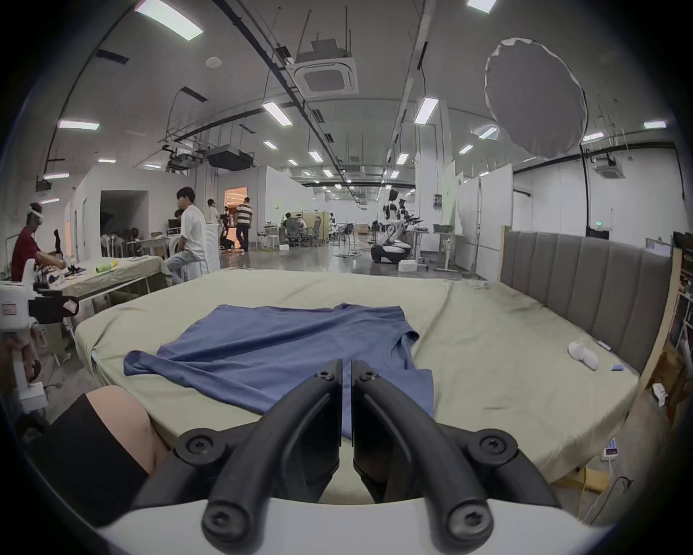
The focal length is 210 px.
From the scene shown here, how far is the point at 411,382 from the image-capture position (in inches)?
12.93

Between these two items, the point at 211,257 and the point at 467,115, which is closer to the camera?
the point at 211,257

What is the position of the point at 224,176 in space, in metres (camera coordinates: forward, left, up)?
(6.886, 5.037, 4.182)

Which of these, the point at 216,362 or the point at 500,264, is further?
the point at 500,264

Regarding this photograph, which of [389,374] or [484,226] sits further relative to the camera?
[484,226]

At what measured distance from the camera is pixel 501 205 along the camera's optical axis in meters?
2.30

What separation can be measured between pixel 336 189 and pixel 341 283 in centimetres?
785.3

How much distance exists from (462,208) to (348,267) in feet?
8.84

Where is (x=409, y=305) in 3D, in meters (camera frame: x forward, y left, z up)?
(0.762, -0.241, -0.104)

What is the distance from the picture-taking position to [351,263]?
4298 millimetres

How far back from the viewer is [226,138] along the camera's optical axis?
20.204ft

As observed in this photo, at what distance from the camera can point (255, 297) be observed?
79.2 centimetres

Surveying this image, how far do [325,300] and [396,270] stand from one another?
3124mm

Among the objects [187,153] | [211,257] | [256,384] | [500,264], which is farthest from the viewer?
[187,153]

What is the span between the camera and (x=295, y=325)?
56.9 centimetres

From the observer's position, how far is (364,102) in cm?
531.1

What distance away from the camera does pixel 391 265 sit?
422.5cm

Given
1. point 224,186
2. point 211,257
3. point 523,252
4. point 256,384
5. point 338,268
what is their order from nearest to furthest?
point 256,384 → point 523,252 → point 211,257 → point 338,268 → point 224,186

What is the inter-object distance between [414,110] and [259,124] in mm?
5916

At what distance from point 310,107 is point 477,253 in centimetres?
715.8

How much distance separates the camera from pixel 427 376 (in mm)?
336

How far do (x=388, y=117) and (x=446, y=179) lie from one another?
461.0 centimetres

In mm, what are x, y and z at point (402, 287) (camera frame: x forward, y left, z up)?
(1006, -280, -49)
